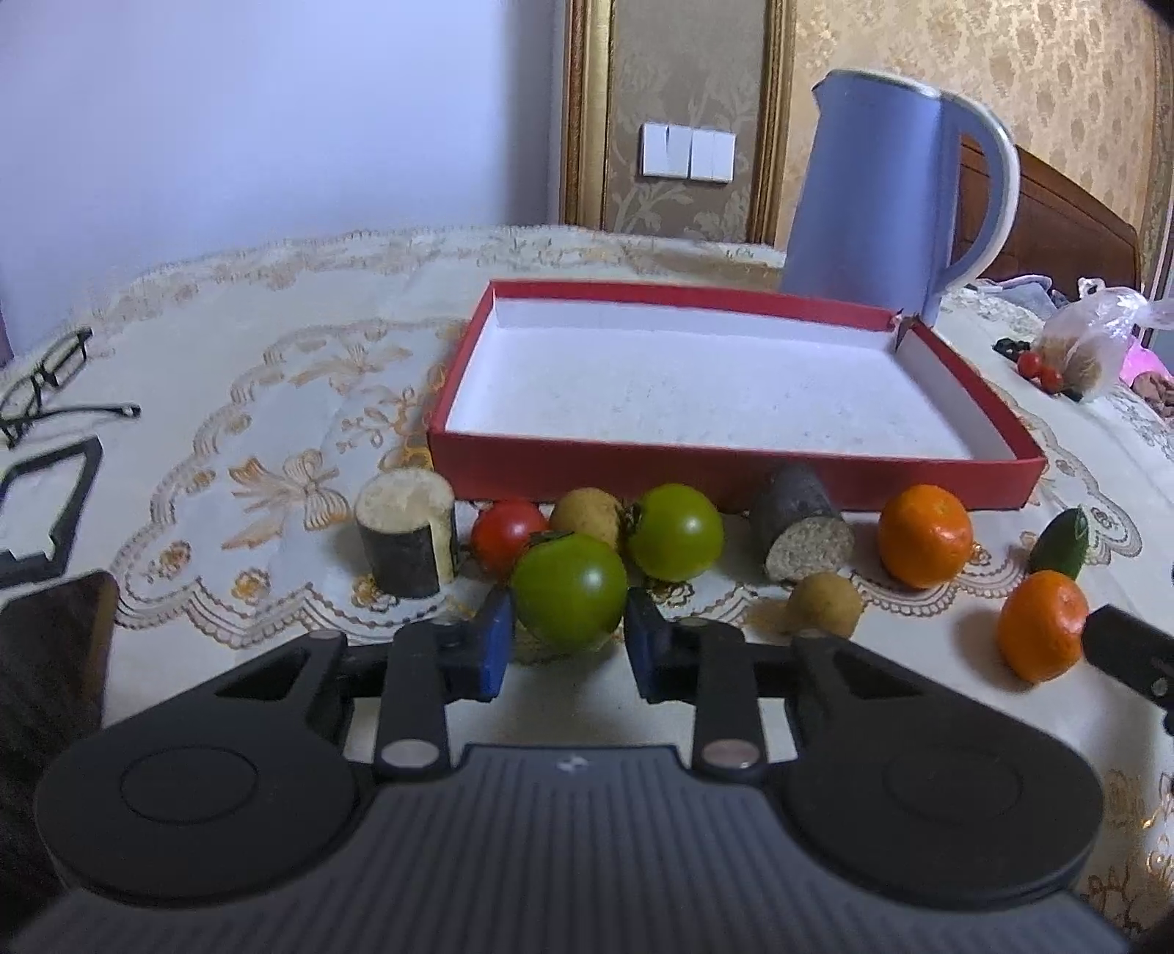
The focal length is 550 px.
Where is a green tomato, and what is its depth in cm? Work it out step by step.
Position in the image: (569, 587)
Opposite edges: (568, 532), (568, 654)
Size in pixels = 654 - 532 = 122 px
Physical size: about 3.7 cm
Depth = focal length * physical size / size in pixels = 550 * 3.7 / 122 = 16.7 cm
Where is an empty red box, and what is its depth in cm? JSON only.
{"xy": [734, 470], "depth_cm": 20.8}
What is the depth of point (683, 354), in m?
0.343
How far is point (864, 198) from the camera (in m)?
0.351
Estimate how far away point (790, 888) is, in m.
0.038
